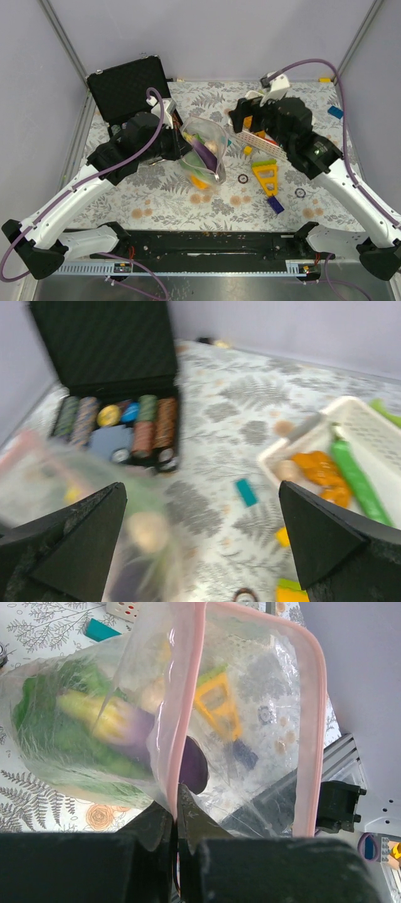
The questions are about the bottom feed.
The z-distance from the camera to the spot at x=35, y=617 is 355 mm.
Measured from the camera, the spot at x=342, y=805 sits behind the spot at x=28, y=797 by 140 mm.
Along the camera's viewing axis, the spot at x=371, y=682 is 674 mm out.
Checking the spot at x=381, y=799 against the spot at x=28, y=652, the farther from the camera turns out to be the spot at x=381, y=799.
The camera sees the spot at x=266, y=882 at a depth of 31 mm.
